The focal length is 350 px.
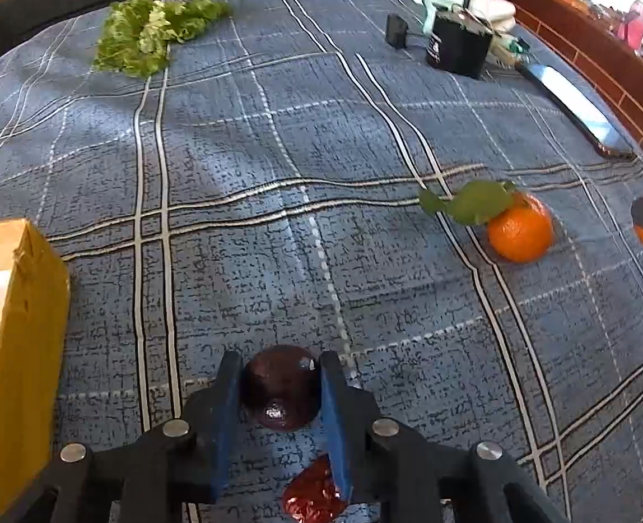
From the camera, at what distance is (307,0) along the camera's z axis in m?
0.347

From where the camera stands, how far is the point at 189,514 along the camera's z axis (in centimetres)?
9.3

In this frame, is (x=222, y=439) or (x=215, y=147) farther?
(x=215, y=147)

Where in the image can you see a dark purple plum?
(280,394)

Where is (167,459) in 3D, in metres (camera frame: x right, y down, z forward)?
(-0.033, 0.043, 0.061)

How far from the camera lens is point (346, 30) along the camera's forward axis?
30.4 centimetres

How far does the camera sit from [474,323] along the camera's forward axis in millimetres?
145

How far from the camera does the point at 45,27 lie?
742mm

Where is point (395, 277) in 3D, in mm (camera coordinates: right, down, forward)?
(33, 7, 152)

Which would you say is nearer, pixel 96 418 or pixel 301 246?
pixel 96 418

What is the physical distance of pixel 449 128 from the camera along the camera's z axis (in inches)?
8.48

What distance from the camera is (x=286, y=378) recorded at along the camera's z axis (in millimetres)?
107

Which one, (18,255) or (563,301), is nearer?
(18,255)

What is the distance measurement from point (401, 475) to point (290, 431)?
6.1 cm

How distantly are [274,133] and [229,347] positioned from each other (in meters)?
0.128

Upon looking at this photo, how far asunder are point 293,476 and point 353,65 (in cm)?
27.3

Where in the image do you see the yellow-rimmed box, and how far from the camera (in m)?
(31, 321), 0.096 m

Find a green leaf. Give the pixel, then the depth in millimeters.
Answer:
[482,203], 149 millimeters

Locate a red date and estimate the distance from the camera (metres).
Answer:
(313,495), 0.092 metres

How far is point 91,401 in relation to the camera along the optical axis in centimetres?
10.8

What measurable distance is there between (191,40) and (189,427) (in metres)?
0.345
